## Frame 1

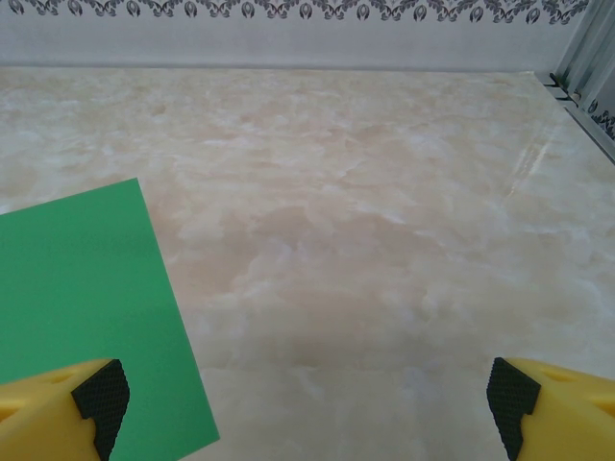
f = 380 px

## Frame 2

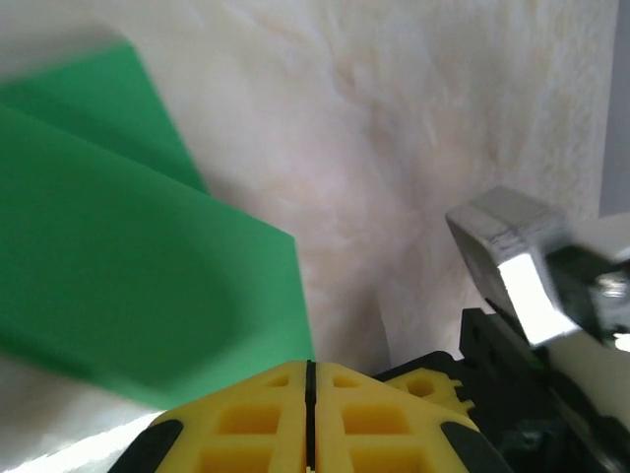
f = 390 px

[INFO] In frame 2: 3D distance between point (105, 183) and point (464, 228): 4.2 in
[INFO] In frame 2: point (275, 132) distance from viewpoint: 5.1 in
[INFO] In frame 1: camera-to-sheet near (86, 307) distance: 7.8 in
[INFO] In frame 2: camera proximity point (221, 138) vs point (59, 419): point (59, 419)
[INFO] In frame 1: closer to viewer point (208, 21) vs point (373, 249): point (373, 249)
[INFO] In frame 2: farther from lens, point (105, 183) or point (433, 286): point (433, 286)
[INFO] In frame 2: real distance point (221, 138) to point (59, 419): 3.3 in
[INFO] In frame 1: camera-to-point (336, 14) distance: 15.4 in
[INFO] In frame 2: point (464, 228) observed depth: 5.0 in
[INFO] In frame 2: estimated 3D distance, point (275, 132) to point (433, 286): 5.2 in
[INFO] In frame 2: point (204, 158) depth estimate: 4.4 in
